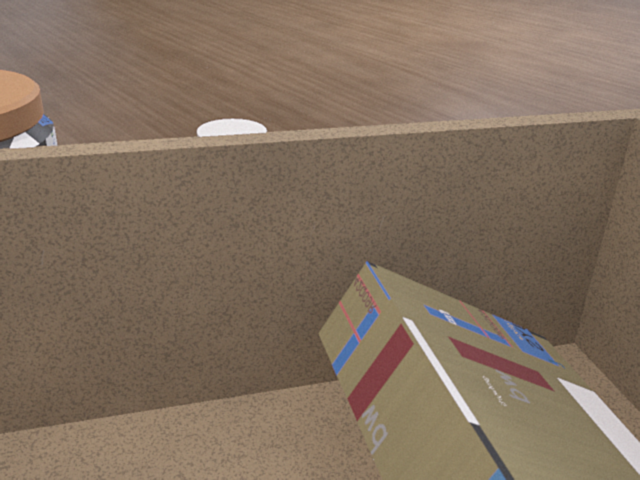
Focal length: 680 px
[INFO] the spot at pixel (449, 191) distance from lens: 27.4 cm
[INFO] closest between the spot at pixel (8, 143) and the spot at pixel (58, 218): The spot at pixel (58, 218)
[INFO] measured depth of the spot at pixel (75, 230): 23.9 cm
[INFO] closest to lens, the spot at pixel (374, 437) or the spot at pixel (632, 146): The spot at pixel (374, 437)
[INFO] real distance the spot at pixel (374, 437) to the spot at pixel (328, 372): 9.7 cm
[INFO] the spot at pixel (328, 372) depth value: 30.4 cm
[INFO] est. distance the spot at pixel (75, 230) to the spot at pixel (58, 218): 0.7 cm
